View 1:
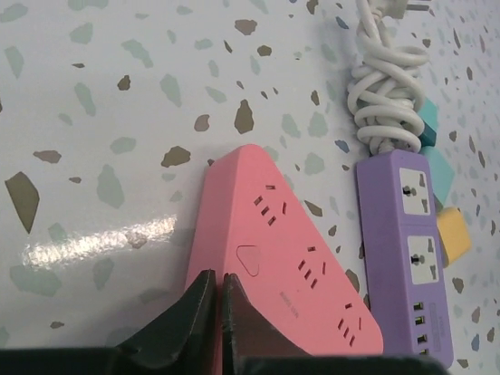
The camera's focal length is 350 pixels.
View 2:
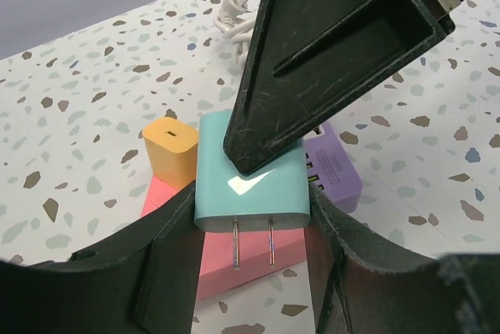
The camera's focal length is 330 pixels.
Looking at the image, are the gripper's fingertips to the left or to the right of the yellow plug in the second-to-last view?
left

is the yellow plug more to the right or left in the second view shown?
left

